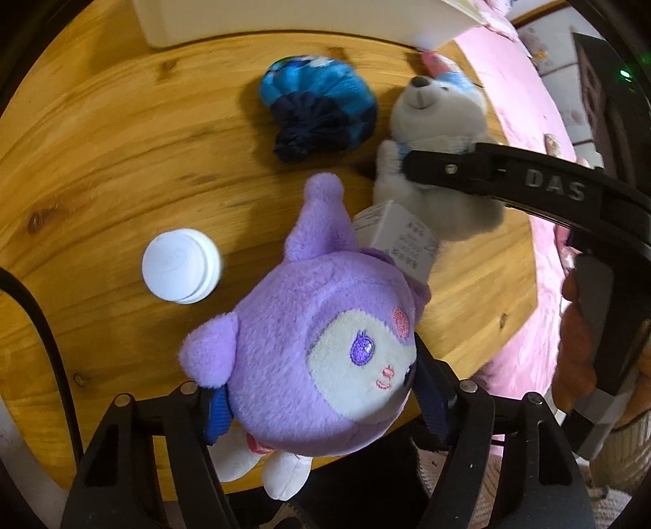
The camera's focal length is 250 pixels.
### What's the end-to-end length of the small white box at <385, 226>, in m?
~0.048 m

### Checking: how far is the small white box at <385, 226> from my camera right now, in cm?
~11.7 cm

